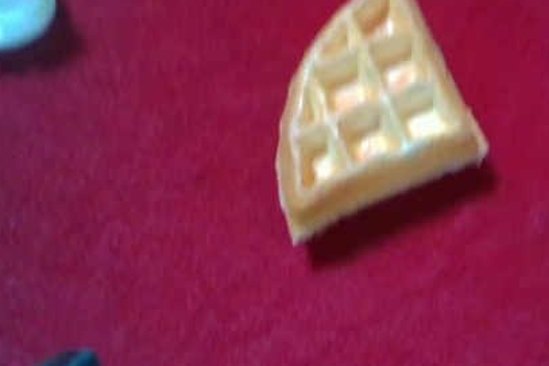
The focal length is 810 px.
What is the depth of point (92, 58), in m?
0.35
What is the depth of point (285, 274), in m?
0.33
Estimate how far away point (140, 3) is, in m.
0.36
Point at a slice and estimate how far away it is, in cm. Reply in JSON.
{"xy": [377, 123], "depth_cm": 31.4}
